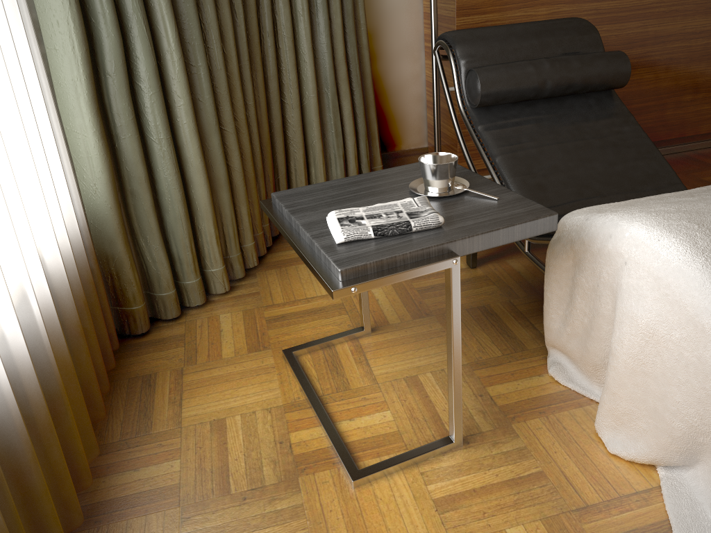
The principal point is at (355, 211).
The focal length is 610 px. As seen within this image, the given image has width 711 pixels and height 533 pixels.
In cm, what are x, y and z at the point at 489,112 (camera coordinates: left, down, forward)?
(-45, -33, 208)

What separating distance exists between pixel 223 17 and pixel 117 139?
576 mm

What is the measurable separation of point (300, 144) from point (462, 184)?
4.05ft

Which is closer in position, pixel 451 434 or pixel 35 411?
pixel 35 411

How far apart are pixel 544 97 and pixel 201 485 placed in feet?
5.14

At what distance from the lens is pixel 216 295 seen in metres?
2.18

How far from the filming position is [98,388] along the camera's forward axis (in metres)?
1.53

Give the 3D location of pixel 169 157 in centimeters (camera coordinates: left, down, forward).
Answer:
(58, -17, 189)

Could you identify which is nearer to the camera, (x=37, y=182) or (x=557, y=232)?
(x=37, y=182)

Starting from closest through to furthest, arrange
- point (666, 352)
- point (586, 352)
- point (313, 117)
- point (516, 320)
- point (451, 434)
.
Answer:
point (666, 352) → point (451, 434) → point (586, 352) → point (516, 320) → point (313, 117)

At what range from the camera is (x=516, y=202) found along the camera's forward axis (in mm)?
1406

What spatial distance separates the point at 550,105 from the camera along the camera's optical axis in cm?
212

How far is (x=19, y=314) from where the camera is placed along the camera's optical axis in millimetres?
1170

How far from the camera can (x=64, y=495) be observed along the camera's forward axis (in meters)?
1.21

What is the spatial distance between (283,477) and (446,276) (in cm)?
59

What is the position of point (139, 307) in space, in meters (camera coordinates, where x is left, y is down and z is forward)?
(0.68, 0.30, 1.92)

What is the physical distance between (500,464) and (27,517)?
0.95 meters

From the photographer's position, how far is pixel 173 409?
5.34 feet

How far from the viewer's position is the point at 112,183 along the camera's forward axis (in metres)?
1.77

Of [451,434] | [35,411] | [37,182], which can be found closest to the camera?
[35,411]

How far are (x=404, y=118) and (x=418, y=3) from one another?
1.89ft

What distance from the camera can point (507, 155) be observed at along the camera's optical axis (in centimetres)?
196

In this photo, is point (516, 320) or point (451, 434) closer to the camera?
point (451, 434)
